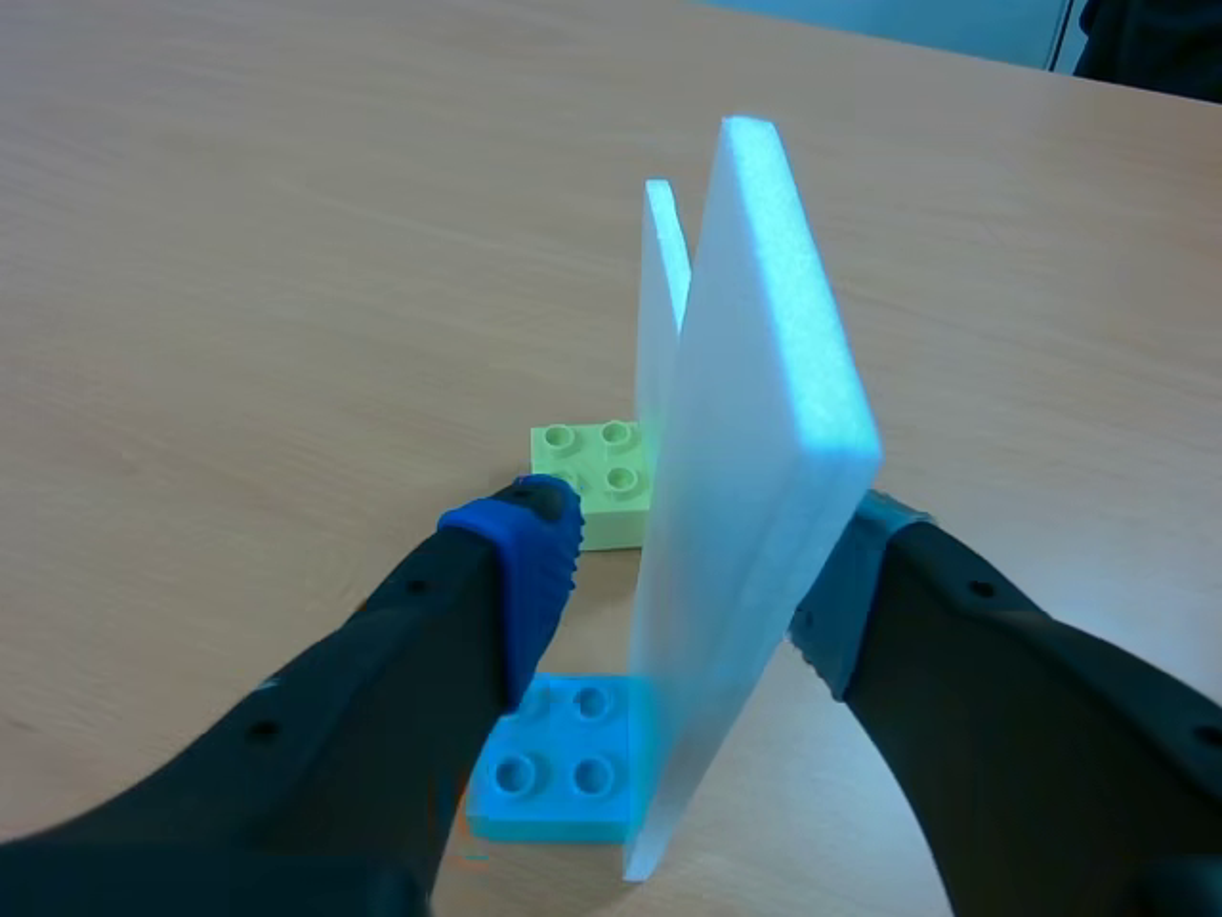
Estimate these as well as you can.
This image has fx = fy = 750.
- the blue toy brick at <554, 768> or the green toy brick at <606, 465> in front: the blue toy brick
